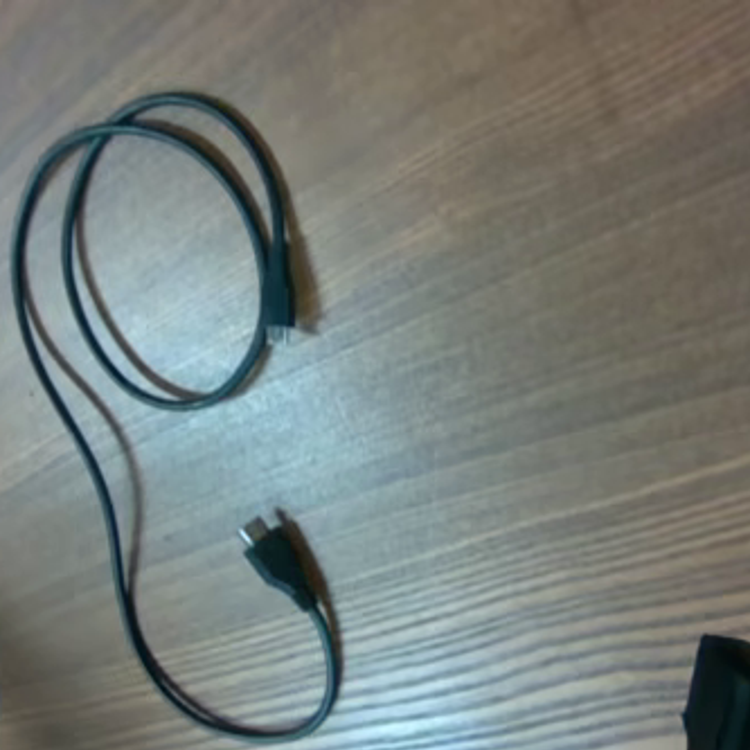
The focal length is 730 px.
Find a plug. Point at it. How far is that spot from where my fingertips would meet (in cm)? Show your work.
Where the fingertips would meet: pixel (354, 671), depth: about 9.5 cm
Plug: pixel (275, 559), depth: about 35.6 cm
Ahead = object depth - fingertip depth = 35.6 - 9.5 = 26.1 cm
Right of the fingertips: about -3.9 cm
Down from the fingertips: about 4.1 cm
Straight-line distance = sqrt(ahead^2 + right^2 + down^2) = sqrt(26.1^2 + (-3.9)^2 + 4.1^2) = 26.7 cm
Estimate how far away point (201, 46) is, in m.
0.327
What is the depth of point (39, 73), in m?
0.371
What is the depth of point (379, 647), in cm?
34.7
